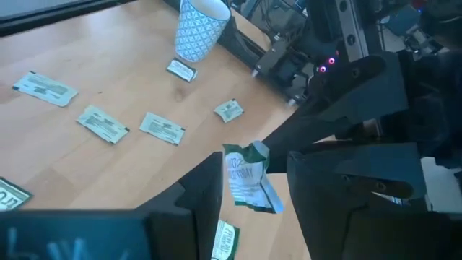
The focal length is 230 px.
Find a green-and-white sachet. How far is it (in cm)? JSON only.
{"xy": [247, 162], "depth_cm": 12.4}
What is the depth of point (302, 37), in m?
0.46
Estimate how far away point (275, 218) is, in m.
0.35
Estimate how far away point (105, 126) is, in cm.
31.2
